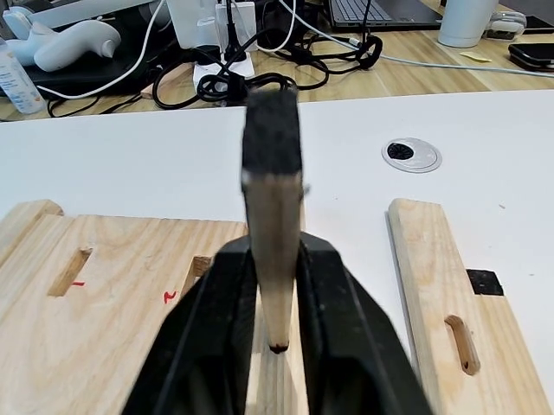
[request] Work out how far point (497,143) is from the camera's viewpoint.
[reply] Point (497,143) sits about 0.283 m away.
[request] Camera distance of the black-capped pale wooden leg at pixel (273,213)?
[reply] Its depth is about 0.058 m.
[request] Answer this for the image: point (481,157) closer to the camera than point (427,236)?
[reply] Nope
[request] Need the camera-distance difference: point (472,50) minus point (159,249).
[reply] It's 0.280 m deeper.
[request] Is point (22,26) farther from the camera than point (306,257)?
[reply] Yep
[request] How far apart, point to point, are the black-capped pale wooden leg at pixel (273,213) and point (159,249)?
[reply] That's roughly 0.153 m.
